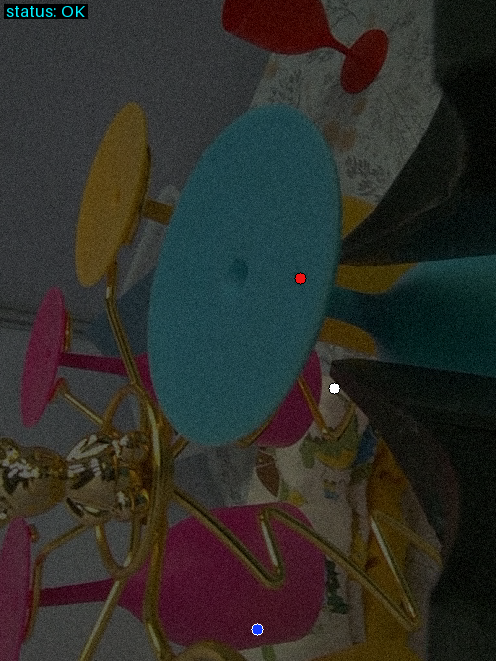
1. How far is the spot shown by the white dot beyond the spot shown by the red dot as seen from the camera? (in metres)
0.354m.
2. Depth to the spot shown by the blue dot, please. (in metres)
0.289m.
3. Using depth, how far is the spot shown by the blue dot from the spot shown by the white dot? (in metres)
0.205m.
